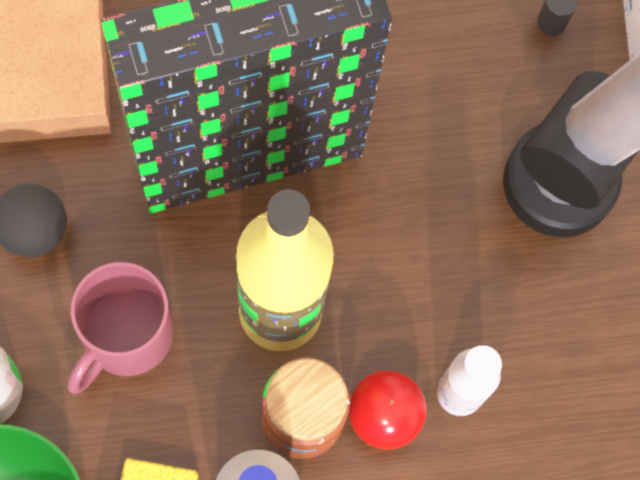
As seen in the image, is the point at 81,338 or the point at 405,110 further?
the point at 405,110

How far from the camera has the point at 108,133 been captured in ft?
4.25

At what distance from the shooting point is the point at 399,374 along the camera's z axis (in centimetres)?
119.4

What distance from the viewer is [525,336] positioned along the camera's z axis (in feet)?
4.12

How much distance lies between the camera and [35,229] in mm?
1202

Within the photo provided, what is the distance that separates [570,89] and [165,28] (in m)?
0.38

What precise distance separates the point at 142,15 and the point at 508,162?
1.376ft

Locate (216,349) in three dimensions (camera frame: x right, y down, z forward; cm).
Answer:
(-9.4, 9.9, 124.0)

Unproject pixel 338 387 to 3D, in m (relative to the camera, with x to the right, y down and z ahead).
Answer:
(0.015, 0.121, 1.125)

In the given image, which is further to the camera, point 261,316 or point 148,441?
point 148,441

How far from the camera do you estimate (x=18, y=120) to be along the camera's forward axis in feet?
4.07

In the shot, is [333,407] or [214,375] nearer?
[333,407]

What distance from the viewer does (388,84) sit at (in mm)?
1323

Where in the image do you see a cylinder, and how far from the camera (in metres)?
(555, 16), 1.306 metres

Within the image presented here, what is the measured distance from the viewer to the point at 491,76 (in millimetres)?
1330

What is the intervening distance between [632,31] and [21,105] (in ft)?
1.92

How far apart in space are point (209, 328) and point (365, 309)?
14.4cm

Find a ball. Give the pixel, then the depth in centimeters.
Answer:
(31, 220), 120.0 centimeters

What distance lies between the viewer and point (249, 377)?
1.24m
